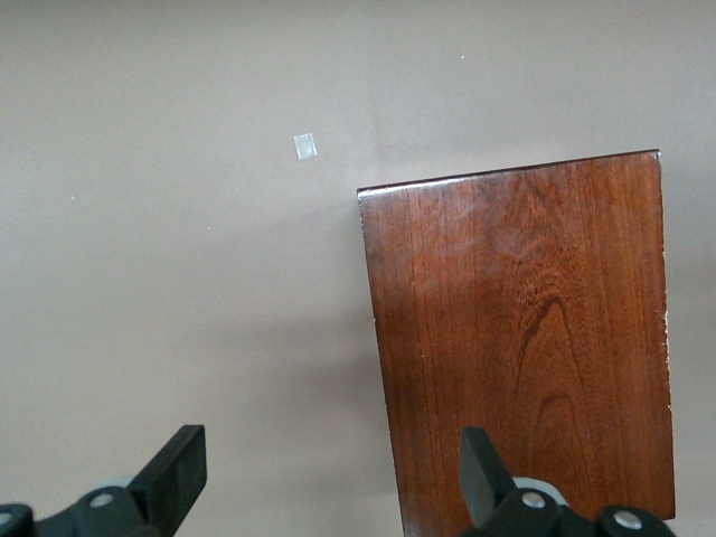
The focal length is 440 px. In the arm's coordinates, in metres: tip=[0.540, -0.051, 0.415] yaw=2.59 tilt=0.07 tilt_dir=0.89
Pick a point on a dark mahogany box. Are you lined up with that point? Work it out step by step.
Dark mahogany box: at (526, 337)
Where the gripper would land: (356, 271)
Gap right in the picture ~ 0.152 m
Gap up in the picture ~ -0.030 m
Picture right, in the arm's axes = (cos(yaw), sin(yaw)) = (cos(2.59), sin(2.59)) = (-0.852, 0.524)
Picture up, in the arm's axes = (-sin(yaw), cos(yaw)) = (-0.524, -0.852)
Move = gap right * picture right + gap up * picture up = 0.152 * (-0.852, 0.524) + (-0.030) * (-0.524, -0.852) = (-0.114, 0.105) m
New position = tip + move = (0.540, -0.051) + (-0.114, 0.105) = (0.426, 0.054) m
Length of the move = sqrt((-0.114)**2 + 0.105**2) = 0.155 m
Lined up (within 0.02 m)? 0.155 >= 0.02, so no
